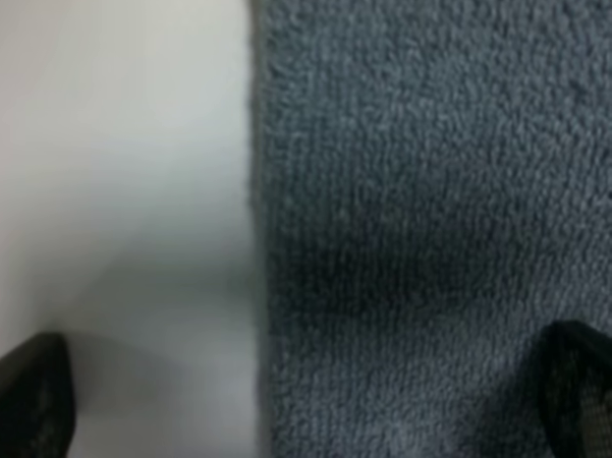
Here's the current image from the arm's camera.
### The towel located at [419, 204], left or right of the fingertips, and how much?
That's 20 millimetres to the right.

